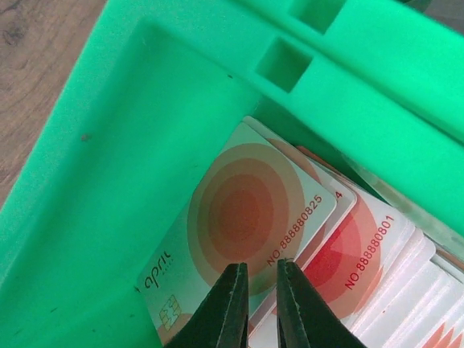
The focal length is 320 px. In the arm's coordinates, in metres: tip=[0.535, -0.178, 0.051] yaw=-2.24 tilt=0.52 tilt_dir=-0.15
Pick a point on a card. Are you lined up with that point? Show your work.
Card: pixel (256, 208)
Spot straight below the gripper: (262, 281)
Error right in the image ≈ -0.005 m
Error up in the image ≈ 0.020 m
Image right, in the arm's axes = (cos(yaw), sin(yaw)) = (cos(-2.24), sin(-2.24)) = (-0.620, -0.784)
Image up, in the arm's axes = (-sin(yaw), cos(yaw)) = (0.784, -0.620)
Move = error right × image right + error up × image up = -0.005 × (-0.620, -0.784) + 0.020 × (0.784, -0.620) = (0.019, -0.008) m
New position = tip + move = (0.535, -0.178) + (0.019, -0.008) = (0.554, -0.186) m
Length of the move = √(0.019² + (-0.008)²) = 0.021 m
Lined up (within 0.02 m)? 0.021 ≥ 0.02, so no
